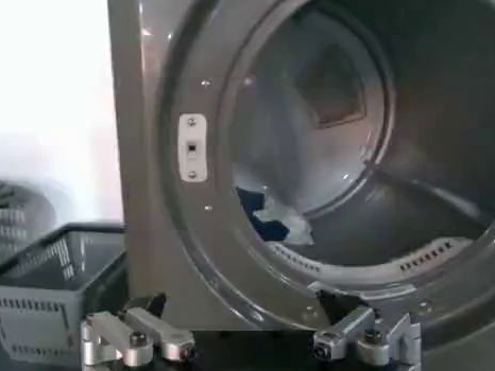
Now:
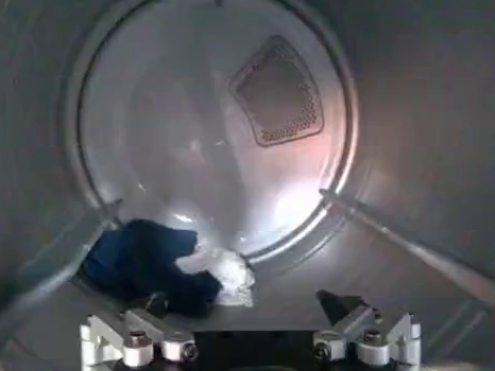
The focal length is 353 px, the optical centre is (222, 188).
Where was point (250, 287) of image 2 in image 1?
[309, 233]
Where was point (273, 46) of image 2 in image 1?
[330, 52]
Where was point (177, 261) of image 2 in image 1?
[254, 212]
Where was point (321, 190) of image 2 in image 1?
[364, 161]
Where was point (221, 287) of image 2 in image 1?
[288, 231]
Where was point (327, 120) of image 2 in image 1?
[369, 108]
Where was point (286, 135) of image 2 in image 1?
[336, 119]
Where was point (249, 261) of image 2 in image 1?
[307, 214]
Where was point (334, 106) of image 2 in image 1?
[375, 98]
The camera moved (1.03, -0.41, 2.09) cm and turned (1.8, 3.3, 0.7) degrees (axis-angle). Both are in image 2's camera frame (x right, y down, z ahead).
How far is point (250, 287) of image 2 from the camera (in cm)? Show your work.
Same point in image 1: (309, 233)
Lens distortion: small
Without the rotation = (309, 233) rotated by (-1.8, -3.3, -0.7) degrees = (289, 243)
Shift in y = 243 - 287 = -44 px
Pixels from centre = 243 - 188 = 55 px
Depth = (focal length * move down - pixels from centre * move ahead) / shift = (353 * (-0.41) - 55 * 2.09) / (-44) = (-144.73 - 114.95) / (-44) = -259.68 / (-44) = 5.9 cm
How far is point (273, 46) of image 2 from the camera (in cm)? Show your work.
Same point in image 1: (330, 52)
Lens distortion: small
Without the rotation = (330, 52) rotated by (-1.8, -3.3, -0.7) degrees = (305, 65)
Shift in x = 305 - 273 = 32 px
Pixels from centre = 305 - 222 = 83 px
Depth = (focal length * move right - pixels from centre * move ahead) / shift = (353 * 1.03 - 83 * 2.09) / 32 = (363.59 - 173.47) / 32 = 190.12 / 32 = 5.9 cm
